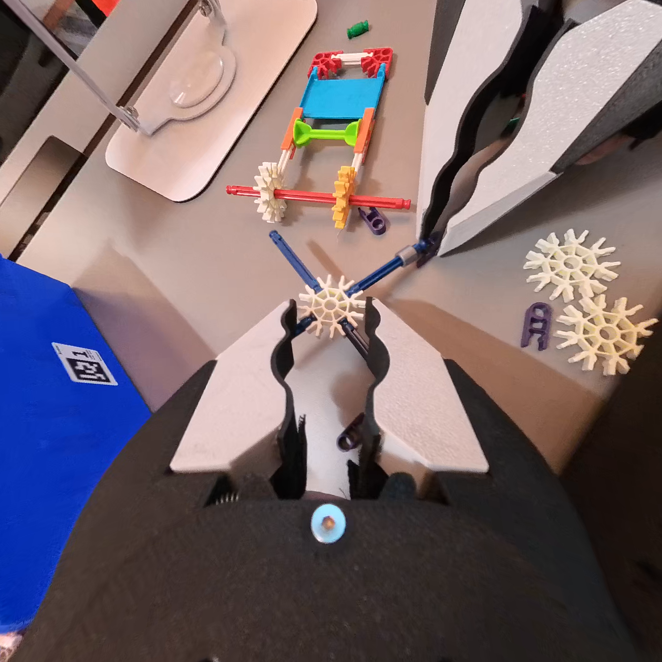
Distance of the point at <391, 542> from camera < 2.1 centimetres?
no
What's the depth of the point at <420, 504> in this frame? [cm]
~5.2 centimetres
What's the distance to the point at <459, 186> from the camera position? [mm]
~173 millimetres
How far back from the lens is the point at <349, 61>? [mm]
~216 millimetres
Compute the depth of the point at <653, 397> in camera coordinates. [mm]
~111 millimetres
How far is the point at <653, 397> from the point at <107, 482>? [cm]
~18.5 centimetres
